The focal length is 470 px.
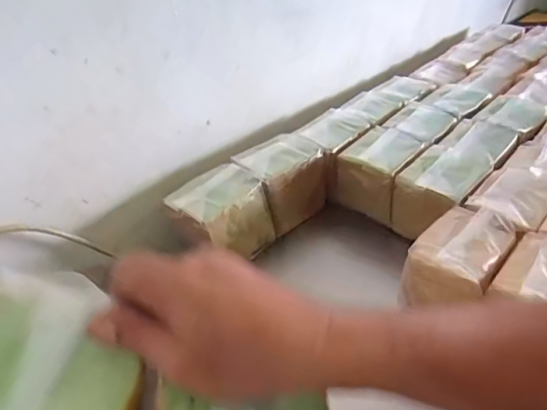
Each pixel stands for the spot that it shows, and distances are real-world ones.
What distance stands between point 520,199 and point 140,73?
58.0cm

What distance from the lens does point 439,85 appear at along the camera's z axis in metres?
1.000

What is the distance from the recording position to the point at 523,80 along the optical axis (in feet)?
3.274

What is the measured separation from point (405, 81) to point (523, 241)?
53.7 cm

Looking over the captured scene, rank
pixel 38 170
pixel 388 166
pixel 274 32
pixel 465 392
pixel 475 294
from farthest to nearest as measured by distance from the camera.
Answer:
pixel 274 32 > pixel 388 166 > pixel 38 170 > pixel 475 294 > pixel 465 392

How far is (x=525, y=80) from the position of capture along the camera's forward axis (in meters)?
0.998

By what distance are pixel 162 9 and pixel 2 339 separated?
55.6cm

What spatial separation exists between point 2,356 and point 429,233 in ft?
1.668

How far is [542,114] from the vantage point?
85.2 cm

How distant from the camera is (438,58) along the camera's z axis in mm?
1140

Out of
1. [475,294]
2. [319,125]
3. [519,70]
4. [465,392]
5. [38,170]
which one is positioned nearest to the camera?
[465,392]

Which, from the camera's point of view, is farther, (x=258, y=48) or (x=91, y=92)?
(x=258, y=48)

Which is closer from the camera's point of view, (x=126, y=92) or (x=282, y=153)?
(x=126, y=92)

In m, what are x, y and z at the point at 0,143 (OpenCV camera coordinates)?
(-0.334, -0.076, 0.600)

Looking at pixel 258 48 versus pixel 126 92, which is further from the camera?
pixel 258 48

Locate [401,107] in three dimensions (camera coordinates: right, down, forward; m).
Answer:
(0.258, -0.197, 0.924)

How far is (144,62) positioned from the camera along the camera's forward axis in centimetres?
68.8

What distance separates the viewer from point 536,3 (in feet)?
5.822

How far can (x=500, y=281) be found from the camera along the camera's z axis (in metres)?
0.535

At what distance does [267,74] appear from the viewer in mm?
1708

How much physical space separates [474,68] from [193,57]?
0.923m

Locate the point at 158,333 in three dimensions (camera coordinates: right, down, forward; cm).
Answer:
(-5.8, 6.5, 24.2)

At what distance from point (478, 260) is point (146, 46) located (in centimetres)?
54.4
